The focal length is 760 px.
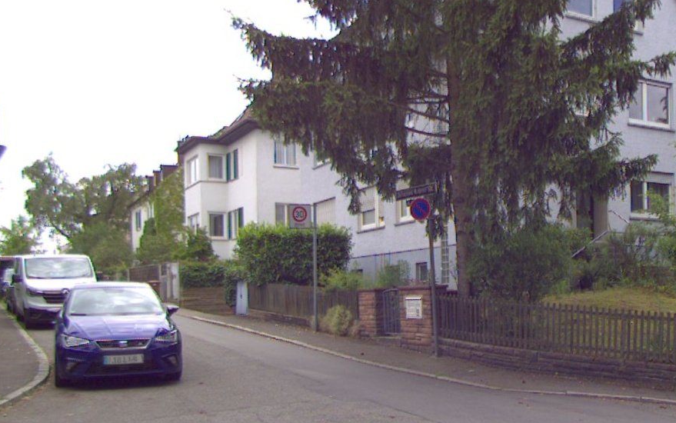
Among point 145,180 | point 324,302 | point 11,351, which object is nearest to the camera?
point 11,351

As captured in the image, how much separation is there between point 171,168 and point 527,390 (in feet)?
160

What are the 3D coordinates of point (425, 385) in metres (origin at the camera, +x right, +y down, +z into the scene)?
(1.29, 2.44, 10.83)

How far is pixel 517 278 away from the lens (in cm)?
1354

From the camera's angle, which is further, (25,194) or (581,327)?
(25,194)

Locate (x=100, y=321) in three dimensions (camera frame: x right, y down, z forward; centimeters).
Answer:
(-331, 152, 1108)

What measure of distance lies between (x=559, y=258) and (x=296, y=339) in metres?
6.07

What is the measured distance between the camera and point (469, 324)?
14.2 m

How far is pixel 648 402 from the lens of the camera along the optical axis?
9.87m

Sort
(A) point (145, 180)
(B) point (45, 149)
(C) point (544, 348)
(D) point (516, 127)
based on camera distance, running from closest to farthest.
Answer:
(D) point (516, 127)
(C) point (544, 348)
(A) point (145, 180)
(B) point (45, 149)

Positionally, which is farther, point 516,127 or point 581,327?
point 581,327

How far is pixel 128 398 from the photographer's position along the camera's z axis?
9.47m

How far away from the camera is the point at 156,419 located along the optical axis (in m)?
8.23

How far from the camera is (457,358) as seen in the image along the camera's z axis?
44.2 ft

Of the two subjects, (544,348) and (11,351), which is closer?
(544,348)

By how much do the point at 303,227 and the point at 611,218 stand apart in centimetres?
941

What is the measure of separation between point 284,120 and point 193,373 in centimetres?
409

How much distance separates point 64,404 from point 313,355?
5.56 m

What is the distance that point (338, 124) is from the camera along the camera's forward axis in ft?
40.8

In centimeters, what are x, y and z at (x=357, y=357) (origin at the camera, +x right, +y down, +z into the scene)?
(37, 258, 1388)

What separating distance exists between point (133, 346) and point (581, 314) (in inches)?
333

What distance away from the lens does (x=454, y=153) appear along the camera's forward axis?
546 inches

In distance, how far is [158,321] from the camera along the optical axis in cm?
1140
